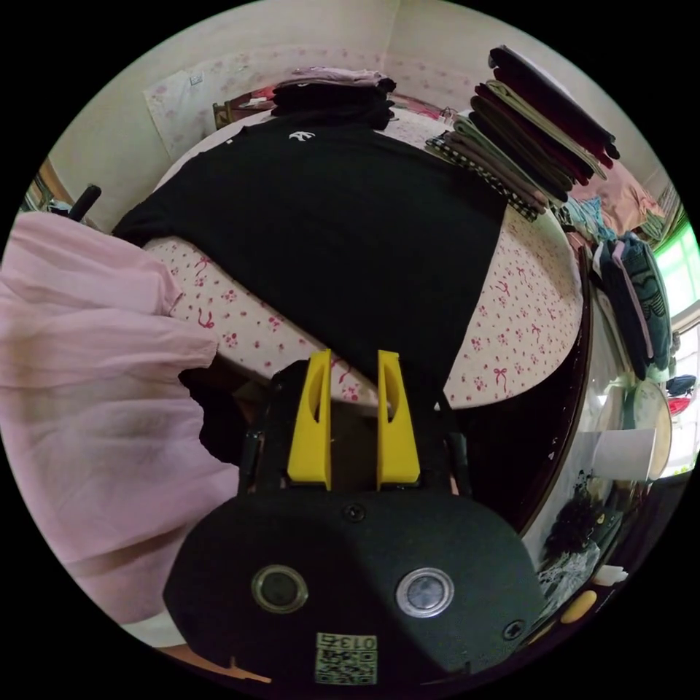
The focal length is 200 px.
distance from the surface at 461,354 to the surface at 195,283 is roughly 17 in
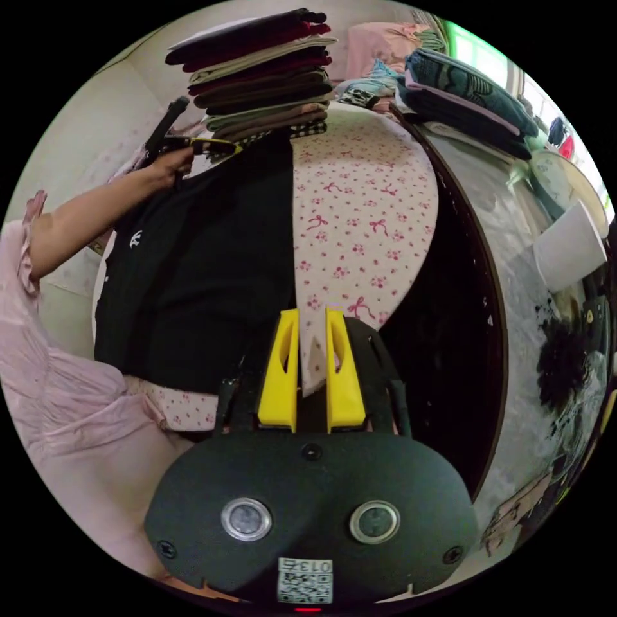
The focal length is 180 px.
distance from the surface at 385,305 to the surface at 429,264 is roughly 5 in
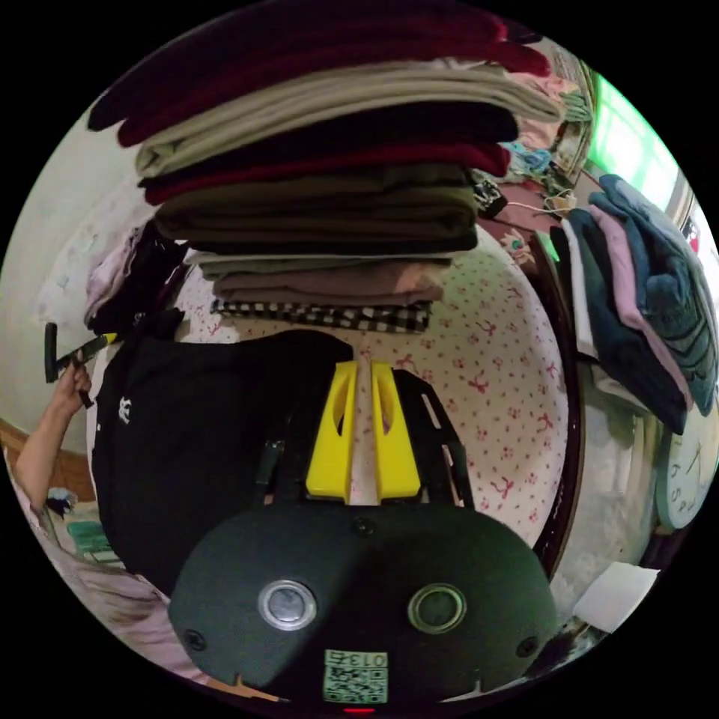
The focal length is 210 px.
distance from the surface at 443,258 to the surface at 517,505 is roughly 16 in
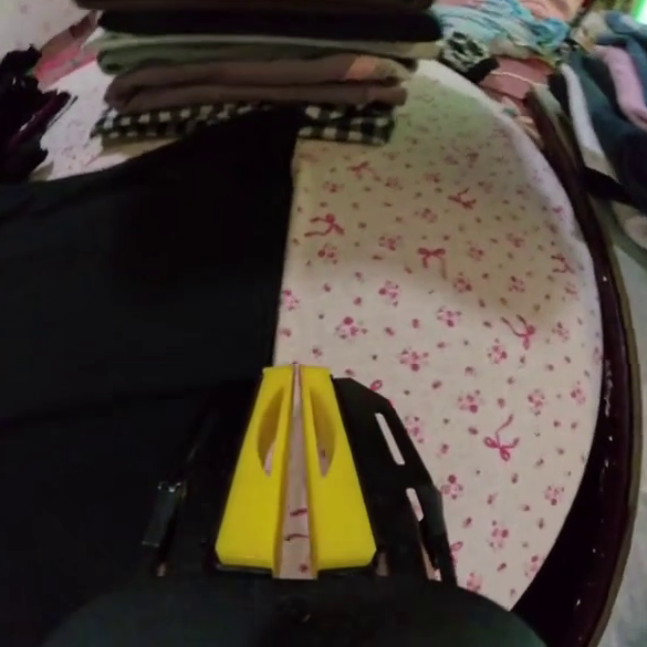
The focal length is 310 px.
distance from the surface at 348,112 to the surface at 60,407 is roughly 19 in
